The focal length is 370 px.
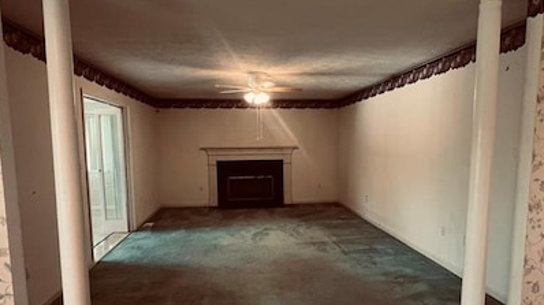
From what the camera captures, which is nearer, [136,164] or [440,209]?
[440,209]

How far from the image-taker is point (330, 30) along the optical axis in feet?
9.48

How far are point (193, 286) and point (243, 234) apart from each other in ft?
5.98

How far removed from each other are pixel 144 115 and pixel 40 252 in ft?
11.6

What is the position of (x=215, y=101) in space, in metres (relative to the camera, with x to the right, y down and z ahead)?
(-1.05, -0.92, 7.04)

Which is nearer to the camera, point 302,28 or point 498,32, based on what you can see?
point 498,32

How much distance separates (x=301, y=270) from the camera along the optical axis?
11.8ft

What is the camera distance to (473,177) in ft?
6.77

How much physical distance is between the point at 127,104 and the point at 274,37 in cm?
301

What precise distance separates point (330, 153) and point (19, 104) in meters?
5.61

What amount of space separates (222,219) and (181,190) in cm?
154

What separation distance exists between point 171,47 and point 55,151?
1.75 meters

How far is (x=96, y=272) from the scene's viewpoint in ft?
11.9

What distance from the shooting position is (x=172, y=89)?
579cm

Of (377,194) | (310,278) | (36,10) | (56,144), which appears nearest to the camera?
(56,144)

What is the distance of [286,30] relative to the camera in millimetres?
2892

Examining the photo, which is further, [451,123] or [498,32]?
[451,123]

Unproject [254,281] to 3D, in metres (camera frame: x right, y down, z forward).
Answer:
(-0.15, 1.20, 3.34)

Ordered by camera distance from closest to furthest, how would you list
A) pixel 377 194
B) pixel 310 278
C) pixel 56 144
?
pixel 56 144 → pixel 310 278 → pixel 377 194

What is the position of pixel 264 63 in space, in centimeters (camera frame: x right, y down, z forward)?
(-7, -92, 398)

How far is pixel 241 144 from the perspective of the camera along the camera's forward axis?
7.23m

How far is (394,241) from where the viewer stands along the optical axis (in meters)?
4.61

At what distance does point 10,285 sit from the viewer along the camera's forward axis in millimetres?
1796
